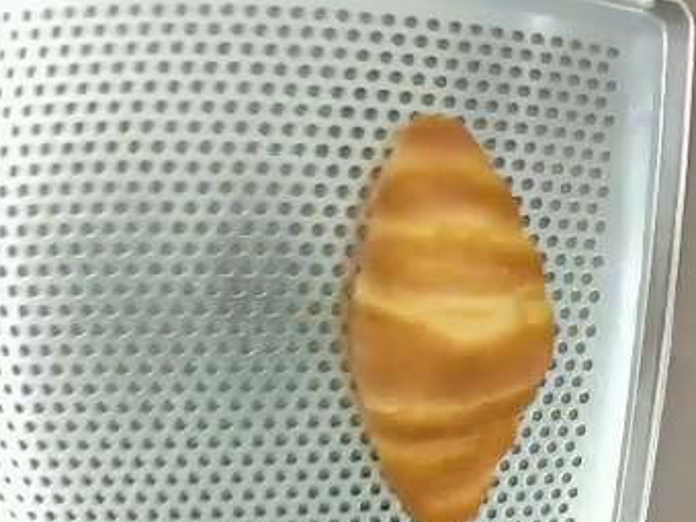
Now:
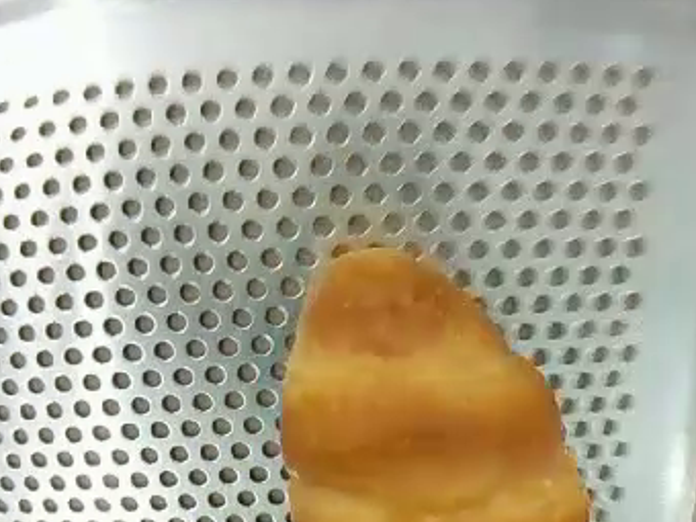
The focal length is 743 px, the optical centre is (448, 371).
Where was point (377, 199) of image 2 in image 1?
[423, 111]
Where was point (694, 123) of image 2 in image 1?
[619, 83]
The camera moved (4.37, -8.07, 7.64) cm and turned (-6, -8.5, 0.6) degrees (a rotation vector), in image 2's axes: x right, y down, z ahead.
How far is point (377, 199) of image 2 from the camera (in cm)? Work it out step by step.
Same point in image 1: (423, 111)
Lens distortion: too large to triangulate
Depth by eye ≈ 16.9 cm
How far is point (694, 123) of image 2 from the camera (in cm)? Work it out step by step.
Same point in image 1: (619, 83)
Lens distortion: too large to triangulate
Depth by eye ≈ 17.0 cm
